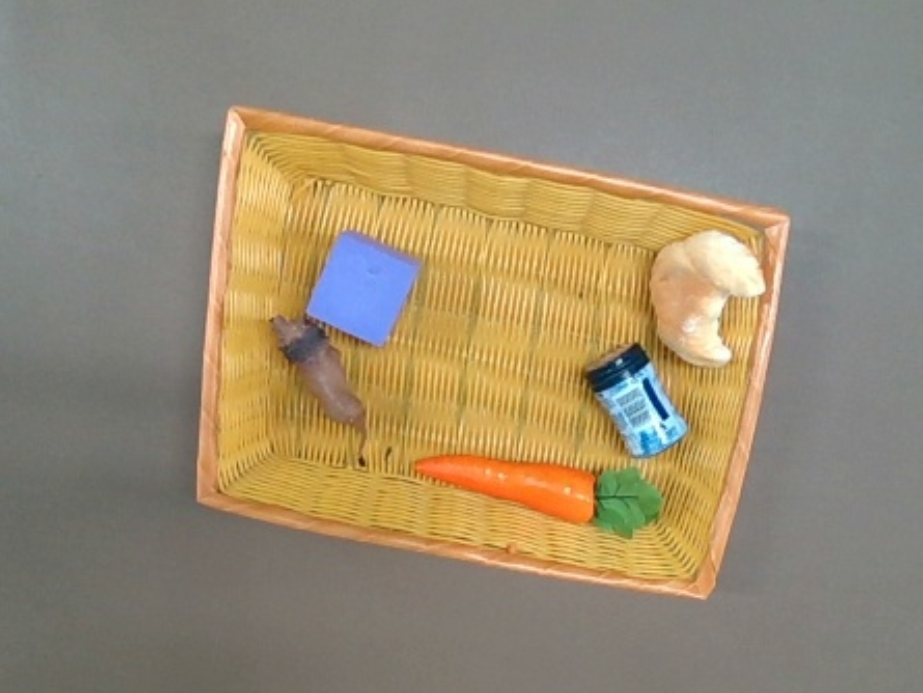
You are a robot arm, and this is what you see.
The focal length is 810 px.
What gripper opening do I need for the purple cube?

2.4 in

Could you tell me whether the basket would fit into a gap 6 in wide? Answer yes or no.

no

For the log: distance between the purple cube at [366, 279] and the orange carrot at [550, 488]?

8.2 in

